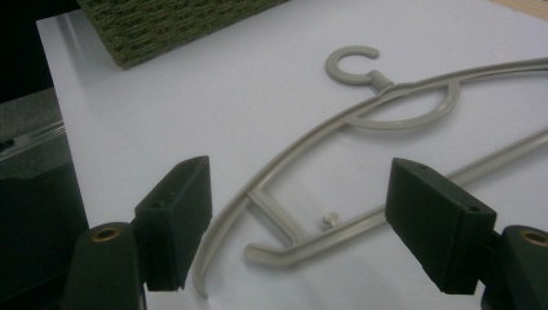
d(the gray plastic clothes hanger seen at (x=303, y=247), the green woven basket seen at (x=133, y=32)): 28.6 cm
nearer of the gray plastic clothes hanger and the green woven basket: the gray plastic clothes hanger
